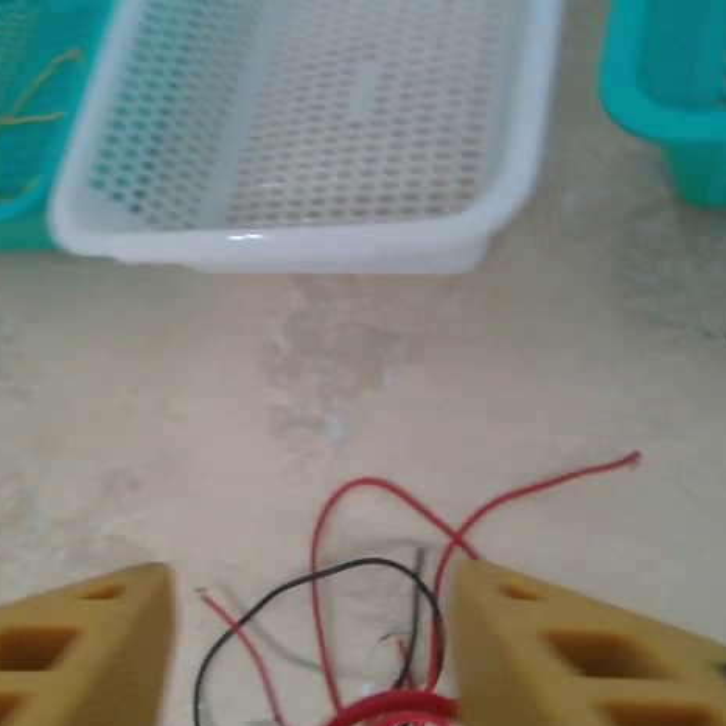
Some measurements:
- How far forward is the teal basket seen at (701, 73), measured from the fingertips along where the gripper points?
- 29.2 centimeters
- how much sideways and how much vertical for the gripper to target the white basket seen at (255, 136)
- Left by 4.4 centimeters / up by 2.4 centimeters
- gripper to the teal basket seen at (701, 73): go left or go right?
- Right
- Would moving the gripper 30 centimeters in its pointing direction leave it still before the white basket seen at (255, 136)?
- Yes
